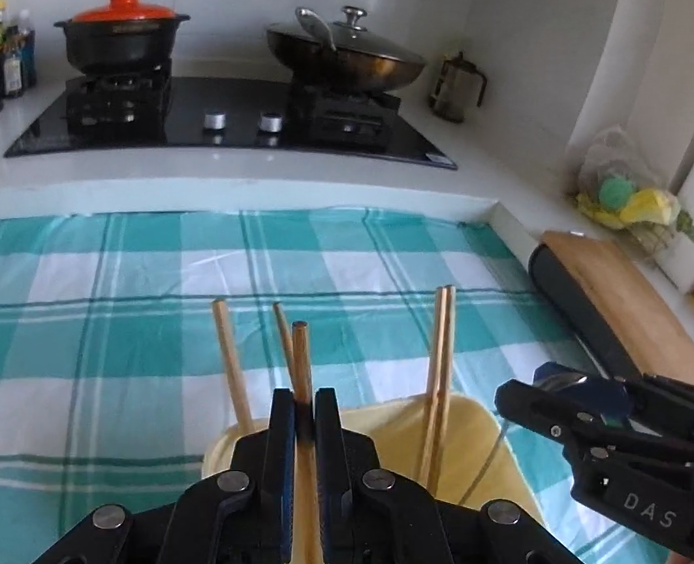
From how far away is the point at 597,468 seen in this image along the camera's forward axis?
0.100m

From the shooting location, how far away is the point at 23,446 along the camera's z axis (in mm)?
219

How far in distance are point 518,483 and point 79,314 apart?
0.389 metres

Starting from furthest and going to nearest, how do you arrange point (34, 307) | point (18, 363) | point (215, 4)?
point (215, 4)
point (34, 307)
point (18, 363)

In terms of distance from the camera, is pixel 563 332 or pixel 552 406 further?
pixel 563 332

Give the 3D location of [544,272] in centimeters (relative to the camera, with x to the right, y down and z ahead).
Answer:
(28.9, -1.6, 53.8)

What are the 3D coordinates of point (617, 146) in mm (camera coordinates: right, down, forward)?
(588, -291, 687)

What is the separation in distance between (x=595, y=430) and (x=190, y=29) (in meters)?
1.031

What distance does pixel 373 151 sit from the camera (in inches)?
25.48

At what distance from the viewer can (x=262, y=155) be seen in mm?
546

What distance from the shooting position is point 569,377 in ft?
0.588

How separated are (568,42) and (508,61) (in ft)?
0.641

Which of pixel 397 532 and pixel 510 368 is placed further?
pixel 510 368

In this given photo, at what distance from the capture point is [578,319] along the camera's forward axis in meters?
0.480

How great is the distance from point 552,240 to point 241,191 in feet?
1.472

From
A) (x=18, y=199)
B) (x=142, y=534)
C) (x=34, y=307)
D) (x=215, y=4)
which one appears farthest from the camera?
(x=215, y=4)

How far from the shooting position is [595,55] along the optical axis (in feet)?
1.988

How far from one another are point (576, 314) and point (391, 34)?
846 mm

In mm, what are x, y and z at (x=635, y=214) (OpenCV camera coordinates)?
(562, -133, 627)

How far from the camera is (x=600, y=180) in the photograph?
68.6 cm

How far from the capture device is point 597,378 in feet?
0.562

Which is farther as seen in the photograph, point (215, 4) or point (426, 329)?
point (215, 4)

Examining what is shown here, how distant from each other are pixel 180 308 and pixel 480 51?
999 millimetres
